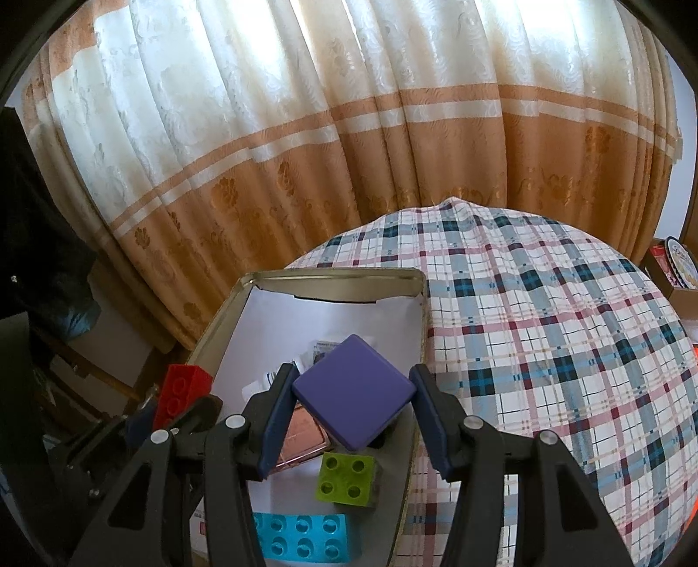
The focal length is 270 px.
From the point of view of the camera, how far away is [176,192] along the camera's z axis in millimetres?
560

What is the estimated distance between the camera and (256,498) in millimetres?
152

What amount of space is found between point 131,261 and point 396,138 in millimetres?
956

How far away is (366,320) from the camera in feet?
0.844

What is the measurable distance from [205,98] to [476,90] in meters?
0.574

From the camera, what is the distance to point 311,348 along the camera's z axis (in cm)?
24.6

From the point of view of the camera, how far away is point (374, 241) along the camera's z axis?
34.2 cm

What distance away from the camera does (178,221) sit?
1.989 feet

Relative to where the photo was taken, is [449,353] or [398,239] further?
[398,239]

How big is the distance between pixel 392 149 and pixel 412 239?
24.6 cm

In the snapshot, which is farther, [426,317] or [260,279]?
[260,279]

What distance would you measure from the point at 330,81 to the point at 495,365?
52.5 cm

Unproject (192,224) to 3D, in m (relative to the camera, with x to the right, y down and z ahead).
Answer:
(-0.447, -0.211, 0.632)

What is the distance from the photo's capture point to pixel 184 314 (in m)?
0.906

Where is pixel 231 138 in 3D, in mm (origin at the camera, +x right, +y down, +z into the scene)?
(-292, -394, 516)

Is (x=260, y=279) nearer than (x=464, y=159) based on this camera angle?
Yes

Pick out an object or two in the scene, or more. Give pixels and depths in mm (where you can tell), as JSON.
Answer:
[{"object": "blue brick", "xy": [301, 536]}, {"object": "purple square block", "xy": [353, 399], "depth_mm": 99}, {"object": "tin", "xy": [331, 275], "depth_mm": 263}, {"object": "plaid cloth", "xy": [545, 327], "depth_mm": 204}, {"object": "green brick", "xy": [346, 477], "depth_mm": 126}]

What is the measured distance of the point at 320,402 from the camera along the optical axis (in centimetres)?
9.9
